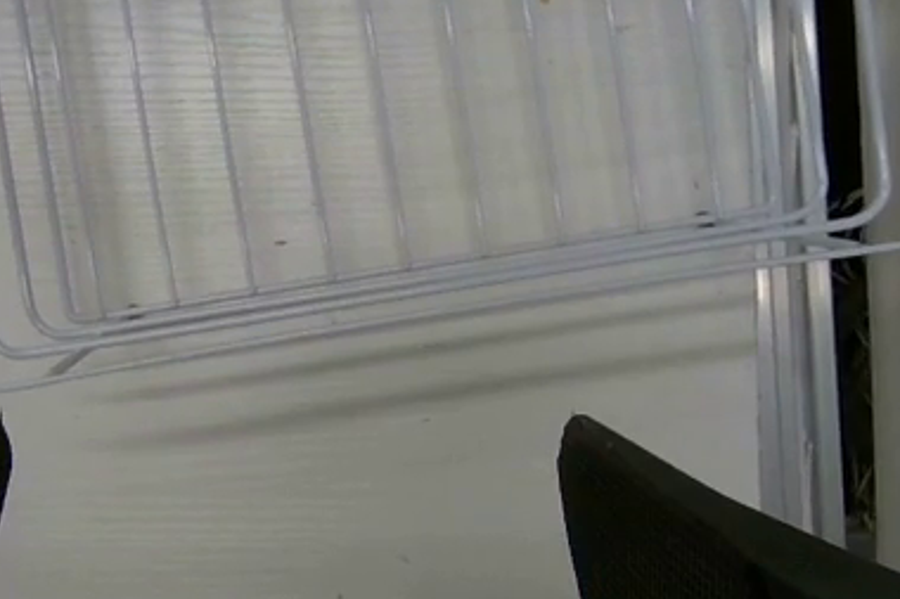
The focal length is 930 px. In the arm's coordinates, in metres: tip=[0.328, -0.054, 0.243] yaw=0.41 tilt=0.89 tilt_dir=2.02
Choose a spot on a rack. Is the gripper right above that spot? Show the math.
Rack: pixel (394, 58)
Going straight down, the gripper lands at: (332, 372)
Offset right in the picture ≈ 0.024 m
Offset up in the picture ≈ 0.128 m
Picture right, in the arm's axes = (cos(yaw), sin(yaw)) = (cos(0.41), sin(0.41)) = (0.917, 0.399)
Picture up, in the arm's axes = (-sin(yaw), cos(yaw)) = (-0.399, 0.917)
Move = offset right * picture right + offset up * picture up = 0.024 * (0.917, 0.399) + 0.128 * (-0.399, 0.917) = (-0.029, 0.127) m
Goal = tip + move = (0.328, -0.054) + (-0.029, 0.127) = (0.299, 0.073) m
Length of the move = sqrt((-0.029)^2 + 0.127^2) = 0.130 m
Lined up (within 0.02 m)? 0.130 >= 0.02, so no
